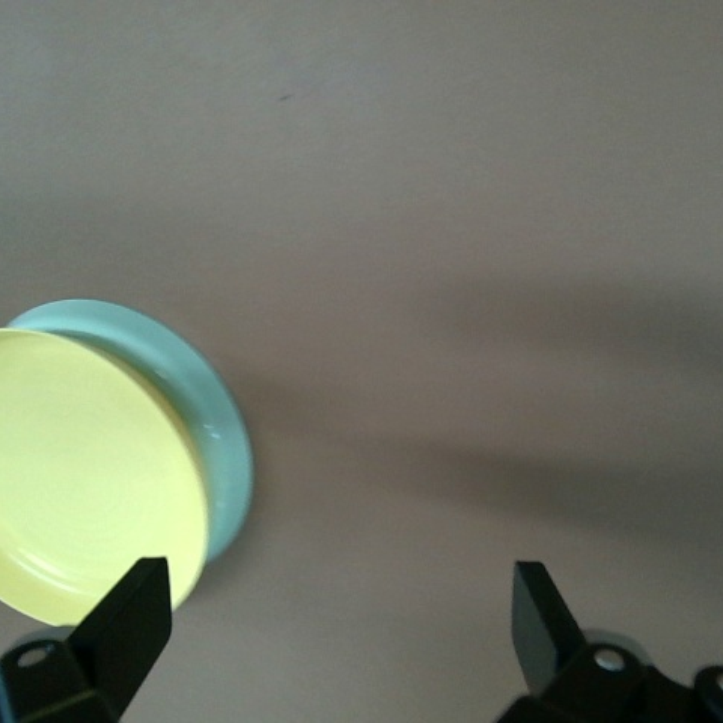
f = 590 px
Prompt: Figure out whether the yellow plate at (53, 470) lies left or right of the hand.
Response: left

Prompt: How far does the camera sit from the yellow plate? In cm, please. Number only.
Response: 33.4

